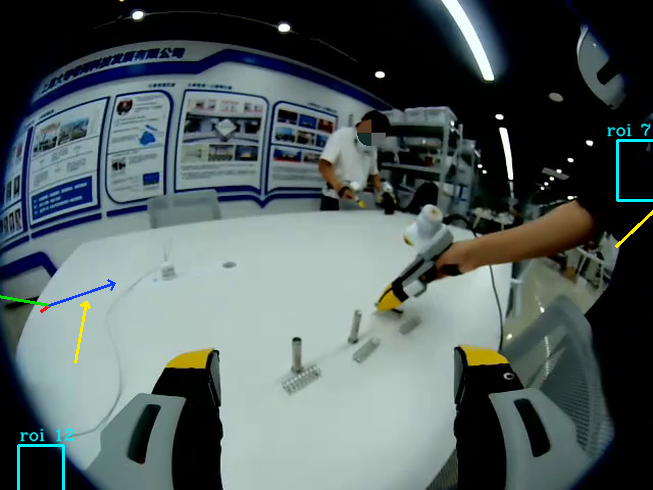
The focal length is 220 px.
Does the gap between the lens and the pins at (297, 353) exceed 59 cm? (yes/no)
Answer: No
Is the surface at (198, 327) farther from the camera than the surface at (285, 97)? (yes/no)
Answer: No
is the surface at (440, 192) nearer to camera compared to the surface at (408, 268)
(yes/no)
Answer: No
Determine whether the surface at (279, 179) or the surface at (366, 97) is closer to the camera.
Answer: The surface at (279, 179)
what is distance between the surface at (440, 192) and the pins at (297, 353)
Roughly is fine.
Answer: 220 cm
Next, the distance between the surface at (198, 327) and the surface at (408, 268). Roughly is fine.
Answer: 39 cm
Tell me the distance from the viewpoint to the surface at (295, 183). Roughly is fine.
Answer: 248 cm
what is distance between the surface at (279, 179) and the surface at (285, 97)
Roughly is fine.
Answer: 99 cm
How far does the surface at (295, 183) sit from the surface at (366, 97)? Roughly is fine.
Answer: 185 cm
